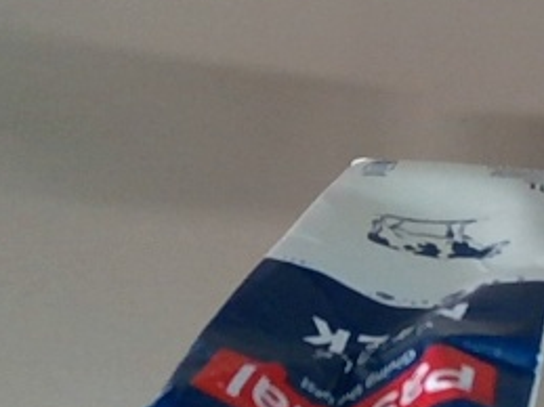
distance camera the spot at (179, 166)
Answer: ~17.7 in
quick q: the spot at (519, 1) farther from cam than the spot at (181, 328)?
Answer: no
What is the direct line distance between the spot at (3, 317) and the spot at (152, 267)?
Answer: ~4.3 in
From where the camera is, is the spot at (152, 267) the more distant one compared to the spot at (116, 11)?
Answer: yes
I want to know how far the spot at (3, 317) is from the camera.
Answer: ~20.9 in
